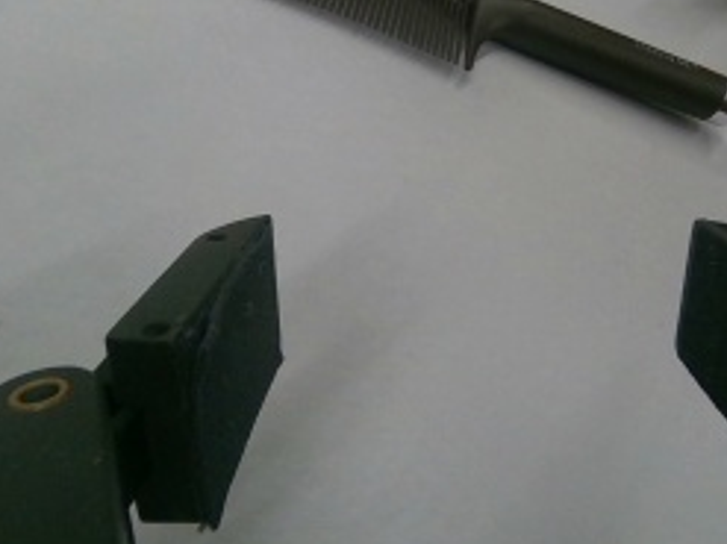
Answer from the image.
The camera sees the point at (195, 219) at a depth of 16.2 cm.
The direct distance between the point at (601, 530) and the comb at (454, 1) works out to 17.9 cm.
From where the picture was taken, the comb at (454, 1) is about 22.6 cm away.
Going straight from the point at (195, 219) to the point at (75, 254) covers 2.8 cm.
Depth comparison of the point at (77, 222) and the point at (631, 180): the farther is the point at (631, 180).
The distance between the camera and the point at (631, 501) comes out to 16.3 cm.
